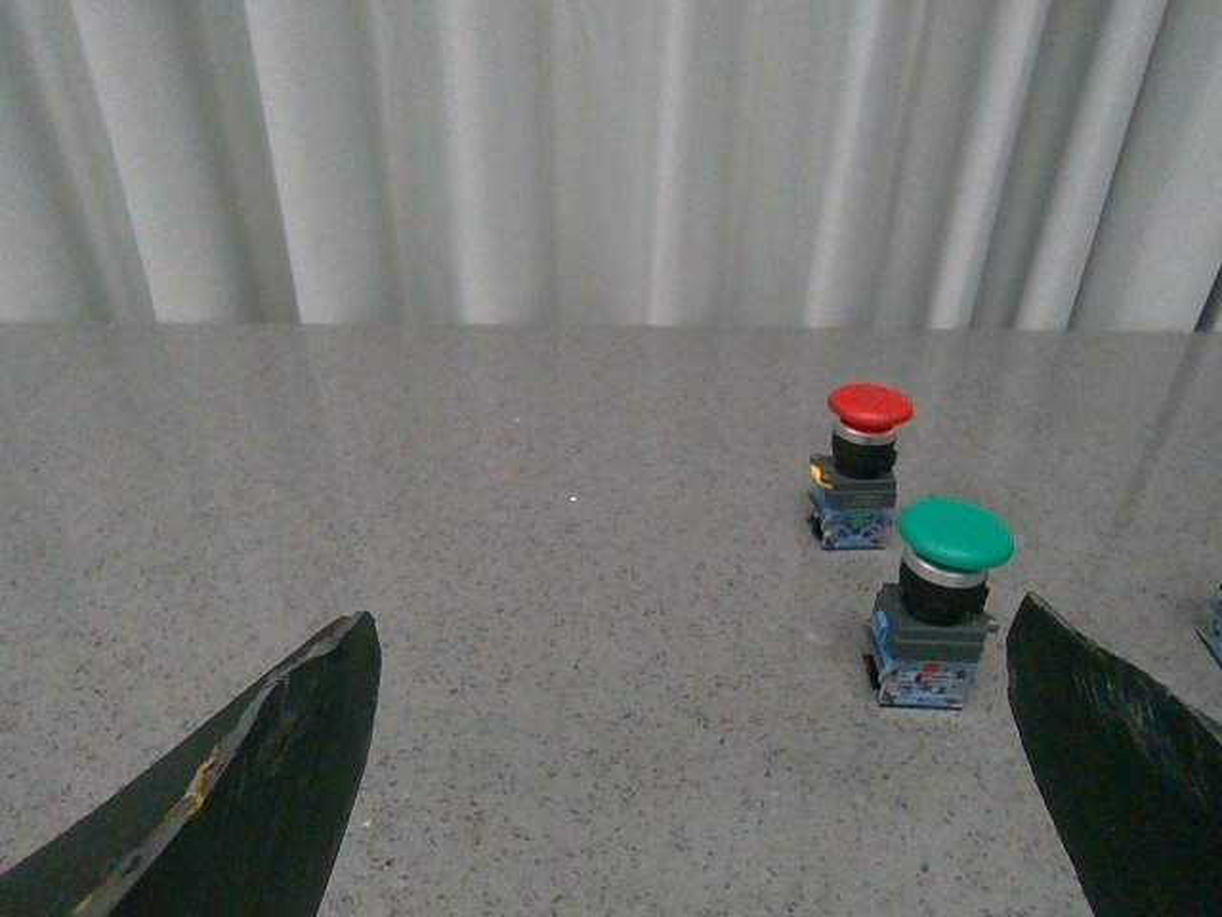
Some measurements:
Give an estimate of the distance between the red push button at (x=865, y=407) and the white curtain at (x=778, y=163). Roughly 35.6 centimeters in a straight line.
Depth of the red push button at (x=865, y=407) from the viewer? Its depth is about 34.5 centimeters.
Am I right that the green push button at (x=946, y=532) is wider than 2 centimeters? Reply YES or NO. YES.
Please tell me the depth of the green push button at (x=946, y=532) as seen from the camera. Looks like 25.7 centimeters.
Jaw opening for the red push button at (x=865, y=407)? 3.6 centimeters, roughly.
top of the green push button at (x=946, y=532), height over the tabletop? Its top is 7.6 centimeters up.
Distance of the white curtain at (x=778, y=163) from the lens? 62.2 centimeters, roughly.
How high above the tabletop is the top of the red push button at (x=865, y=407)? It reaches 7.8 centimeters.
